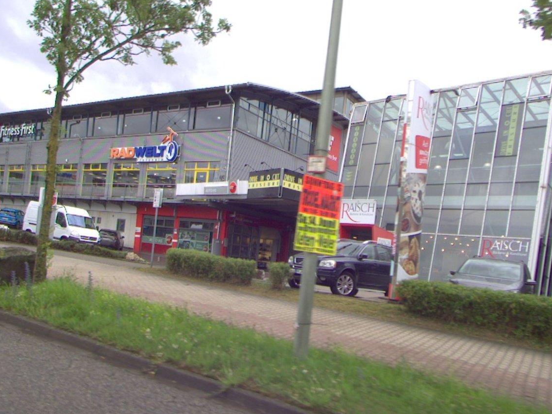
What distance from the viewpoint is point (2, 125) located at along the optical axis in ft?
172

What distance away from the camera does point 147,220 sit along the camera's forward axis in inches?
1538

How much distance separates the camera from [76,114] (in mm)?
44947

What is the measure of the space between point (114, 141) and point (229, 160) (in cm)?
1288

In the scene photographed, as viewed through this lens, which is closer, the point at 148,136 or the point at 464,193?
the point at 464,193

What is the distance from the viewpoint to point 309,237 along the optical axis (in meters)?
5.70

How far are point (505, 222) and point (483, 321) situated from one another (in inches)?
694

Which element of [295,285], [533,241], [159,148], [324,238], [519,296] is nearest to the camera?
[324,238]

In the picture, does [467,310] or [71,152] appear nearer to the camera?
[467,310]

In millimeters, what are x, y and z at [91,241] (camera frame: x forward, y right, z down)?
(26416, -10111, 1810)

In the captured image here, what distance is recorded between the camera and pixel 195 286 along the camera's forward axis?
492 inches

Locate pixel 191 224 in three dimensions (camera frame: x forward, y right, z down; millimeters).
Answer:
(35653, -6291, 1291)

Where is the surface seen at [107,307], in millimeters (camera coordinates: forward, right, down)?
(7207, -2547, 1463)

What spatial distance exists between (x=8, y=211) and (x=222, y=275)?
34.7m

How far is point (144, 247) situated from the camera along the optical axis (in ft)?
125

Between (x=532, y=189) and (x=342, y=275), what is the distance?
1309 centimetres

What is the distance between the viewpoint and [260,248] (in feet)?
136

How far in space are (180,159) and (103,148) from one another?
943 cm

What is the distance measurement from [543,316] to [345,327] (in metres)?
3.98

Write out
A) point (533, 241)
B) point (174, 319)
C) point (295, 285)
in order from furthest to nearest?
point (533, 241), point (295, 285), point (174, 319)

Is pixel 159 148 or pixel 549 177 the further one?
pixel 159 148

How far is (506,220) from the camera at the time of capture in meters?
25.8

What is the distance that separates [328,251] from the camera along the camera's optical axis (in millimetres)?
5816
